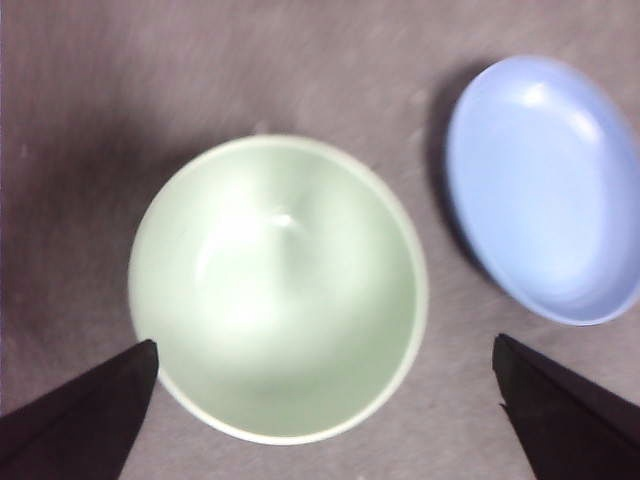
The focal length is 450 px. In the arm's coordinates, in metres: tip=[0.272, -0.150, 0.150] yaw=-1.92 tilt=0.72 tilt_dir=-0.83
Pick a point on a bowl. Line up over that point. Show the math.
Bowl: pixel (275, 290)
Where the gripper would land: (241, 358)
Gap right in the image ~ 0.019 m
Gap up in the image ~ 0.037 m
Image right, in the arm's axes = (cos(yaw), sin(yaw)) = (cos(-1.92), sin(-1.92)) = (-0.342, -0.940)
Image up, in the arm's axes = (-sin(yaw), cos(yaw)) = (0.940, -0.342)
Move = gap right * image right + gap up * image up = 0.019 * (-0.342, -0.940) + 0.037 * (0.940, -0.342) = (0.028, -0.031) m
Target = tip + move = (0.272, -0.150) + (0.028, -0.031) = (0.300, -0.181) m
Distance to move = sqrt(0.028**2 + (-0.031)**2) = 0.042 m
Lined up to begin with (within 0.02 m)? 0.042 >= 0.02, so no
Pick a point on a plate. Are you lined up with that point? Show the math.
Plate: pixel (545, 191)
Where the gripper would land: (241, 358)
Gap right in the image ~ 0.226 m
Gap up in the image ~ 0.123 m
Image right, in the arm's axes = (cos(yaw), sin(yaw)) = (cos(-1.92), sin(-1.92)) = (-0.342, -0.940)
Image up, in the arm's axes = (-sin(yaw), cos(yaw)) = (0.940, -0.342)
Move = gap right * image right + gap up * image up = 0.226 * (-0.342, -0.940) + 0.123 * (0.940, -0.342) = (0.038, -0.255) m
Target = tip + move = (0.272, -0.150) + (0.038, -0.255) = (0.310, -0.405) m
Distance to move = sqrt(0.038**2 + (-0.255)**2) = 0.258 m
Lined up (within 0.02 m)? 0.258 >= 0.02, so no
